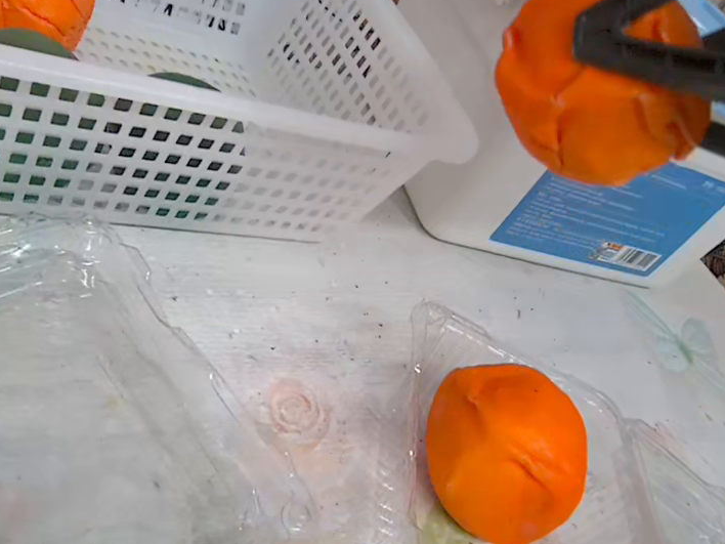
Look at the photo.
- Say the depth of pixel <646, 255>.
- approximately 22.5 inches
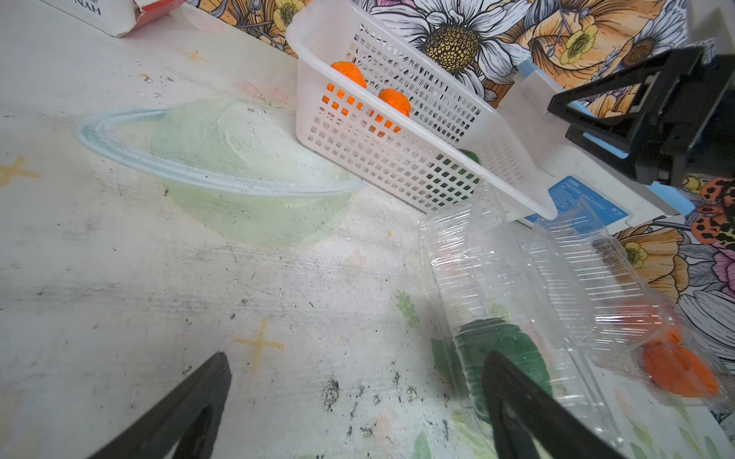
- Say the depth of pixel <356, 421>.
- approximately 6.9 inches
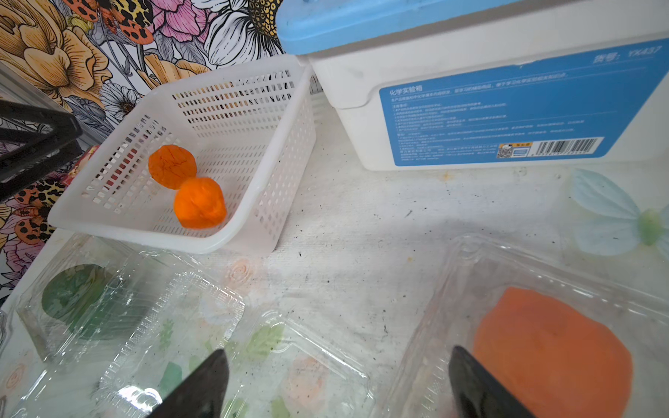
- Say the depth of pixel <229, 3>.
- approximately 16.4 inches
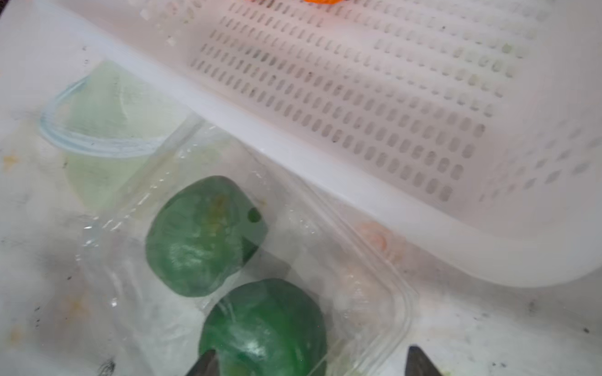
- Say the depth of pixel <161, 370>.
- approximately 9.1 inches
